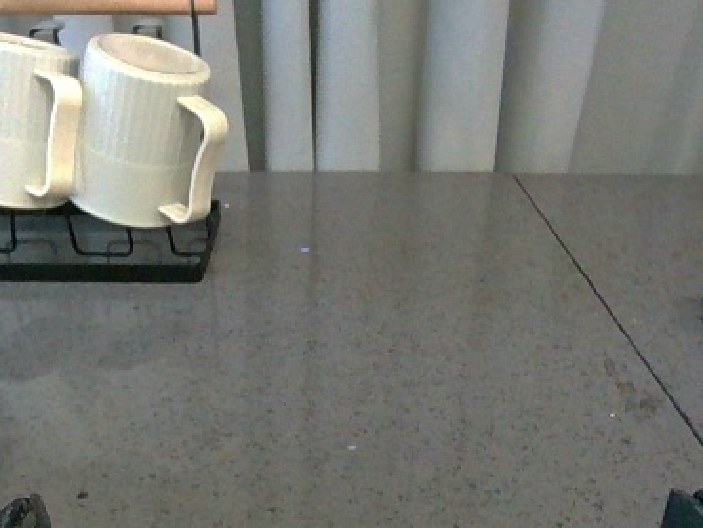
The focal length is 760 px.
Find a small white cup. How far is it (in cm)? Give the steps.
Position in the image: (14, 92)
Endpoints: (3, 207), (20, 36)
Size in the image = √((20 − 3)² + (207 − 36)²) = 172 px
Physical size ≈ 10.4 cm
Depth = focal length × physical size / size in the image = 760 × 10.4 / 172 = 46.0 cm
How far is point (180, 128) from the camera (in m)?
0.45
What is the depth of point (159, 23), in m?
0.52
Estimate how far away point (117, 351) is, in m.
0.45
